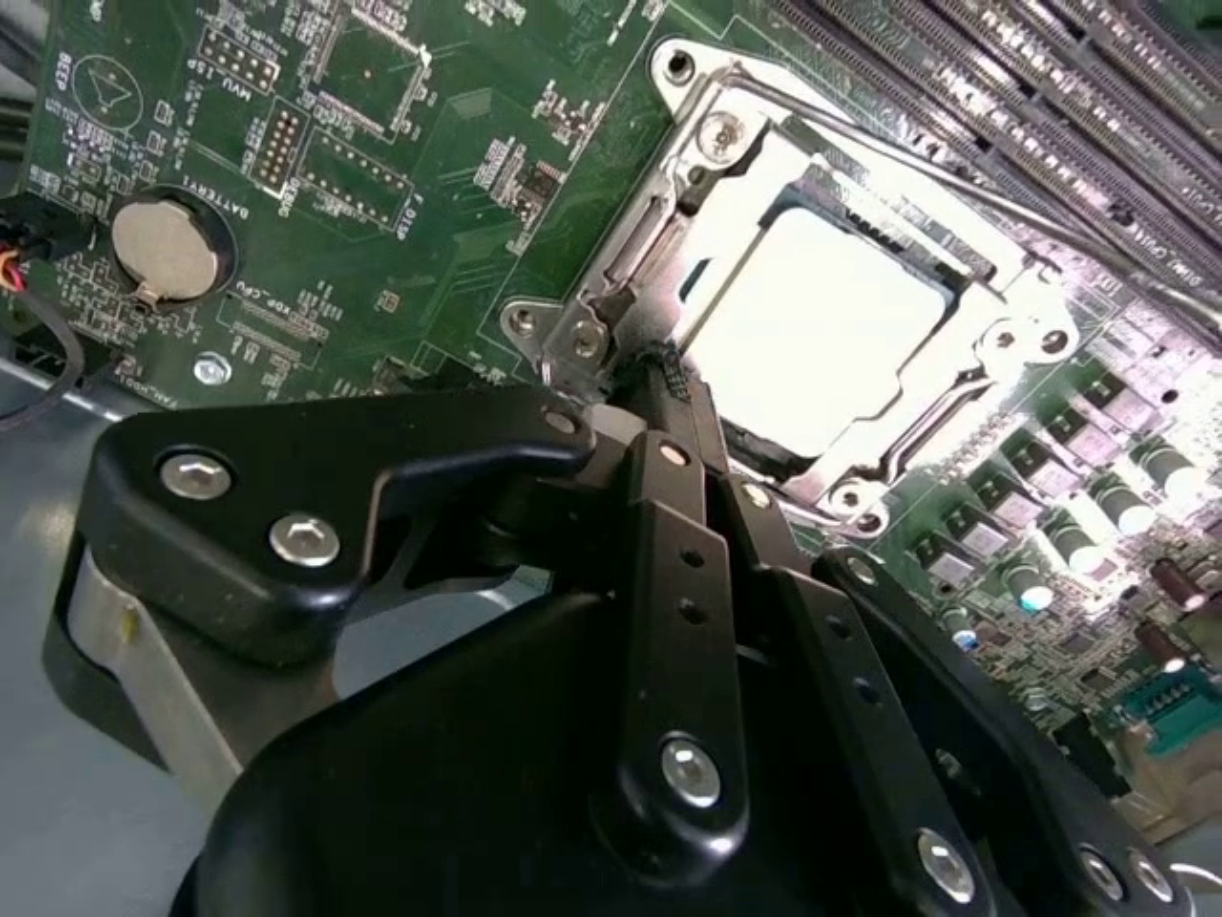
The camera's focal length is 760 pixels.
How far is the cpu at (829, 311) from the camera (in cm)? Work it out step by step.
True span ≈ 4.3 cm
Opposite edges: (754, 430), (872, 245)
Span in pixels = sqrt((872 - 754)^2 + (430 - 245)^2) = 219 px
Depth = focal length * true span / span in pixels = 760 * 4.3 / 219 = 14.9 cm
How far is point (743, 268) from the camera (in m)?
0.142
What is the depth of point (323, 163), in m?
0.142
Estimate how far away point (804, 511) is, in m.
0.175
